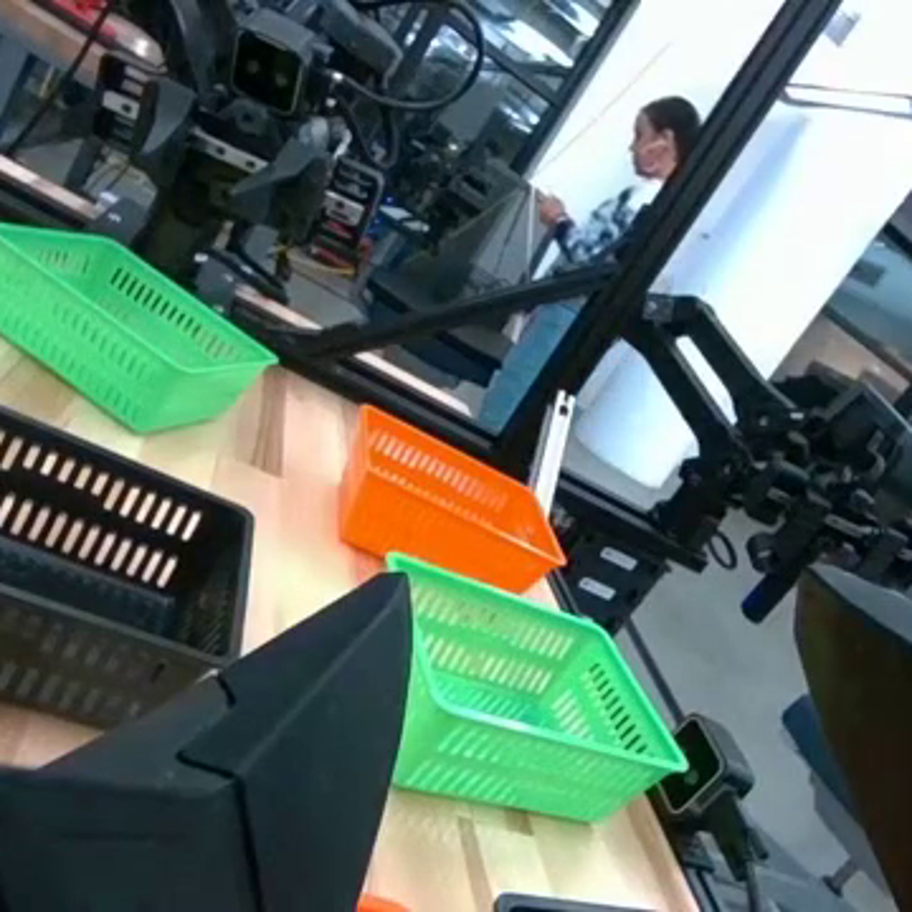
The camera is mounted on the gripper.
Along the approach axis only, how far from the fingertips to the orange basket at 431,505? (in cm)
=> 40.6 cm
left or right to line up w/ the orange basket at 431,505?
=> left
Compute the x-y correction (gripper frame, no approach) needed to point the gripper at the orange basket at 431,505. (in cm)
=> left 7.5 cm, down 15.6 cm
